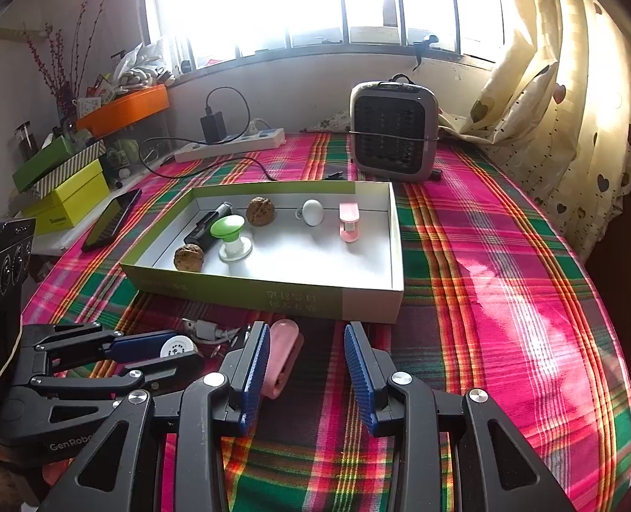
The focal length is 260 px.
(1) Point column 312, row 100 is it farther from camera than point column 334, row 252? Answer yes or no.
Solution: yes
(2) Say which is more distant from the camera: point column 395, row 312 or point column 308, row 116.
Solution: My answer is point column 308, row 116.
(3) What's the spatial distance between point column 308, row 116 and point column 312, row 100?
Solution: About 43 mm apart.
